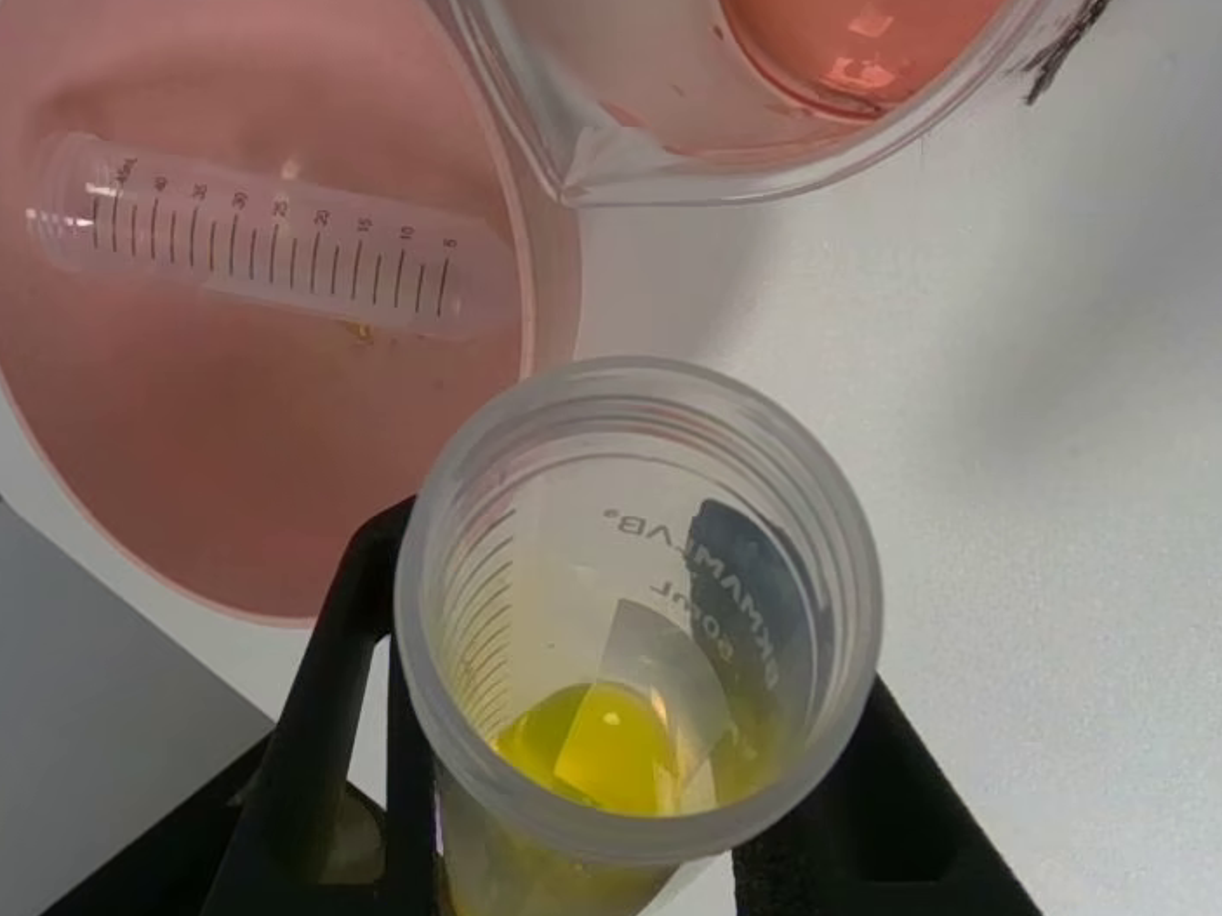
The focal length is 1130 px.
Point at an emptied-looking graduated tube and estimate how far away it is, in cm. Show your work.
Position in the image: (296, 244)
Edge pixels: (264, 301), (290, 180)
Span in the image = √((290 − 264)² + (301 − 180)²) = 124 px
True span ≈ 2.7 cm
Distance = focal length × true span / span in the image = 1130 × 2.7 / 124 = 24.6 cm
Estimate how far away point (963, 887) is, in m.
0.076
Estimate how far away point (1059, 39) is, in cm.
20.6
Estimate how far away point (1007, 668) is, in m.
0.258
